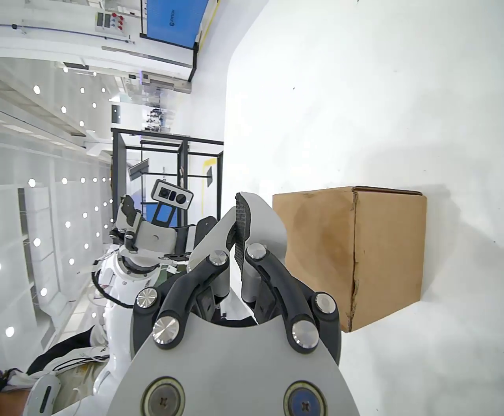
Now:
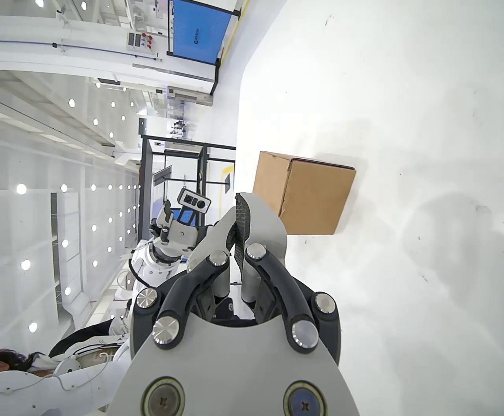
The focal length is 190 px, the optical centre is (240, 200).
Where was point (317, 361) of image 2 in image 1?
on the gripper
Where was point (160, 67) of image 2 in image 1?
[133, 50]
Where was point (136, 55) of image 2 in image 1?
[105, 37]
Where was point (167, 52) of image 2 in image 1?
[141, 34]
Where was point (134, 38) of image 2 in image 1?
[103, 18]
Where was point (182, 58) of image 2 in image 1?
[157, 41]
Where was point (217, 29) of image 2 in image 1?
[195, 10]
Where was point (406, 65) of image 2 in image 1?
out of view
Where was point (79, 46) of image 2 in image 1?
[43, 27]
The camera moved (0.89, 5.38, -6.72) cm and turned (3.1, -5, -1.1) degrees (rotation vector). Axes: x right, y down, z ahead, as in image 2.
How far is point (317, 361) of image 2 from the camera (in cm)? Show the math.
Match in image 1: it moves with the camera, so can't triangulate
Depth ≈ 5.0 cm
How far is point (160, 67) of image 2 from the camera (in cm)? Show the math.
Match in image 1: (133, 50)
Lens distortion: too large to triangulate
Depth ≈ 335.5 cm
